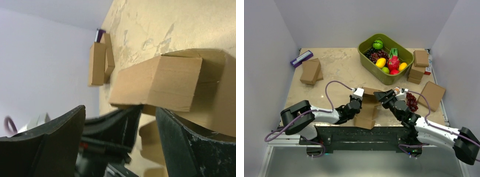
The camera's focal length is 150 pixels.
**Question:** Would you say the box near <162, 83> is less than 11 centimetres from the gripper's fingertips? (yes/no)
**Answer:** yes

